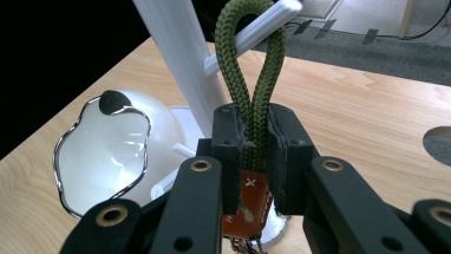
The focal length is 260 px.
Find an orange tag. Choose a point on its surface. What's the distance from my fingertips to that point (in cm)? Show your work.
Where the fingertips would meet: pixel (251, 127), depth ≈ 11.2 cm
Orange tag: pixel (244, 225), depth ≈ 9.6 cm
Ahead = object depth − fingertip depth = 9.6 − 11.2 = -1.6 cm
Right of the fingertips ≈ -0.4 cm
Down from the fingertips ≈ 3.6 cm
Total distance = √(ahead² + right² + down²) = √((-1.6)² + (-0.4)² + 3.6²) = 4.0 cm
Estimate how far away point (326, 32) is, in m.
1.50
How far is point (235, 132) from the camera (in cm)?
8.2
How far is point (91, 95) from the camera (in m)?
0.47
